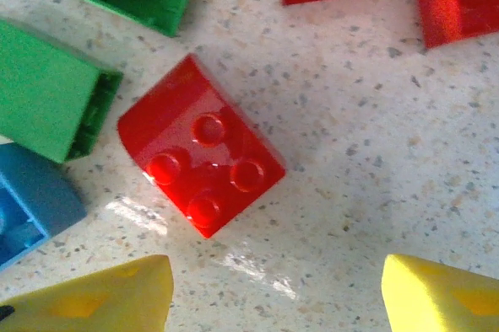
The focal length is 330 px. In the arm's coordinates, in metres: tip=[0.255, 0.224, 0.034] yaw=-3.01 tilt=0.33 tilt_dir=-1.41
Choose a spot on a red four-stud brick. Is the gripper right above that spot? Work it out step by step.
Red four-stud brick: pixel (200, 157)
Going straight down, the gripper lands at: (276, 237)
Gap right in the image ≈ -0.021 m
Gap up in the image ≈ 0.032 m
Image right, in the arm's axes = (cos(yaw), sin(yaw)) = (cos(-3.01), sin(-3.01)) = (-0.991, -0.131)
Image up, in the arm's axes = (-sin(yaw), cos(yaw)) = (0.131, -0.991)
Move = gap right × image right + gap up × image up = -0.021 × (-0.991, -0.131) + 0.032 × (0.131, -0.991) = (0.025, -0.029) m
Target = tip + move = (0.255, 0.224) + (0.025, -0.029) = (0.280, 0.195) m
Length of the move = √(0.025² + (-0.029)²) = 0.038 m
Lined up (within 0.02 m)? 0.038 ≥ 0.02, so no
